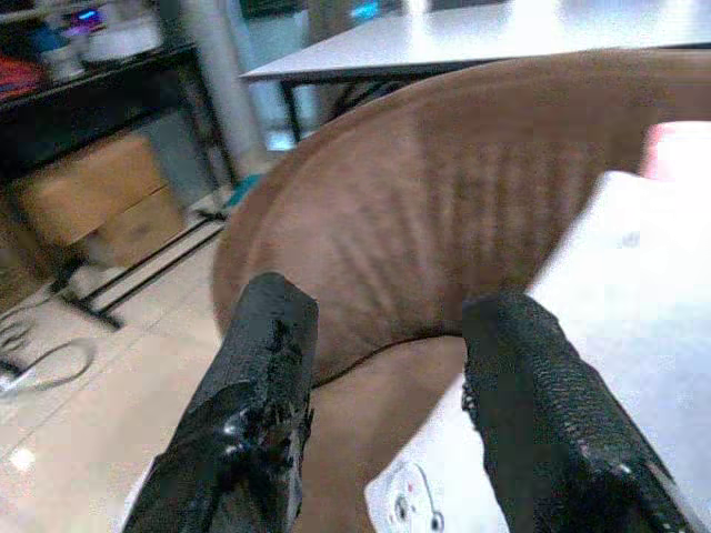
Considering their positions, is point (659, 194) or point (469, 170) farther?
point (469, 170)

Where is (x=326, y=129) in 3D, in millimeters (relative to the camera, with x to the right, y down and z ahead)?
(-41, -179, 614)

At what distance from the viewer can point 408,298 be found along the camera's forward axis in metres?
0.608

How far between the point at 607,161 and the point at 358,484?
443mm

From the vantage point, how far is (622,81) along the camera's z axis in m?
0.502

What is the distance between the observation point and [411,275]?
0.600 metres

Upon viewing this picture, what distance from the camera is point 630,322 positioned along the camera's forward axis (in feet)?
0.955

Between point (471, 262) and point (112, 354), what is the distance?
3.777 feet

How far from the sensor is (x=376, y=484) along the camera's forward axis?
382 mm

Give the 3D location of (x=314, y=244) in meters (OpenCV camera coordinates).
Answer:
(-0.051, -0.020, 0.557)

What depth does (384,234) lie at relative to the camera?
0.582m

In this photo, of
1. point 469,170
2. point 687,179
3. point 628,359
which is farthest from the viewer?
point 469,170

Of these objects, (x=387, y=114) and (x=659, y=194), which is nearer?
(x=659, y=194)

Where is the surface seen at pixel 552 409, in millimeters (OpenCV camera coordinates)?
(28, 21, 64)

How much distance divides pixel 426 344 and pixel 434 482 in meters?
0.328

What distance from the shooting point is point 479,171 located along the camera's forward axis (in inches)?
21.96

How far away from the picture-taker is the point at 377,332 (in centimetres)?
61.0

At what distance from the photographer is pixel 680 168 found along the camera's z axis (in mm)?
398

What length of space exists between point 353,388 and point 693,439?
1.341 ft

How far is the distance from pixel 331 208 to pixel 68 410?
3.409 ft

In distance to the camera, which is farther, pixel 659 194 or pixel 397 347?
pixel 397 347

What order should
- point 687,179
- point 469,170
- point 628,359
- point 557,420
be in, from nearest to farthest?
point 557,420
point 628,359
point 687,179
point 469,170

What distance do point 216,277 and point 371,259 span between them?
196mm
